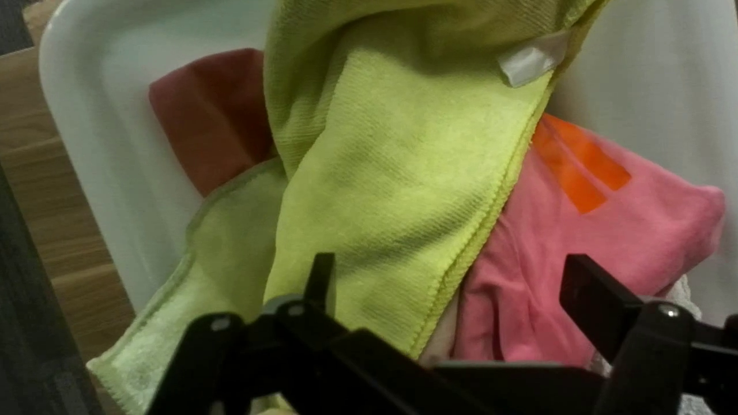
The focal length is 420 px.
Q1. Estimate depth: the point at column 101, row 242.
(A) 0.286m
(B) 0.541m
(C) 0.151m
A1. (B)

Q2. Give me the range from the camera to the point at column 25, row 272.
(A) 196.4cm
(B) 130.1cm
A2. (B)

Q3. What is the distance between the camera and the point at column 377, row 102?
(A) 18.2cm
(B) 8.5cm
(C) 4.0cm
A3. (A)

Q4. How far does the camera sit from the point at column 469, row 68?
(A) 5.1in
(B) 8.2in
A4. (B)

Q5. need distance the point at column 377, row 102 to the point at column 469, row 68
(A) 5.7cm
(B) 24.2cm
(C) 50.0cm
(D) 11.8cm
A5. (A)

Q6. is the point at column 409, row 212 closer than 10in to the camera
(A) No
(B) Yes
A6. (B)

